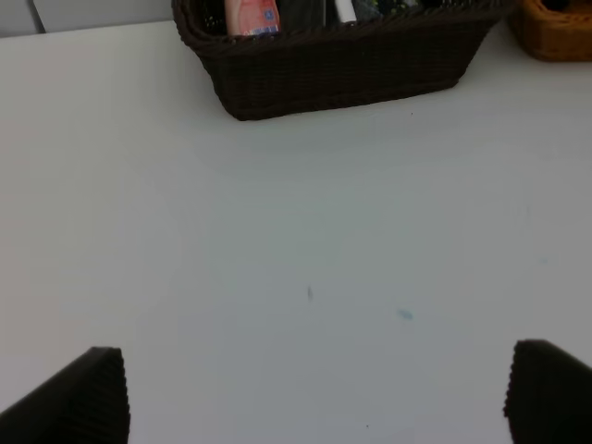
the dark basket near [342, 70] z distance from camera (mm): 469
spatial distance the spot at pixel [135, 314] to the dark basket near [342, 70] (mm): 254
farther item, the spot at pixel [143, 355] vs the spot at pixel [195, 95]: spot at pixel [195, 95]
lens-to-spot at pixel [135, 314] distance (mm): 387
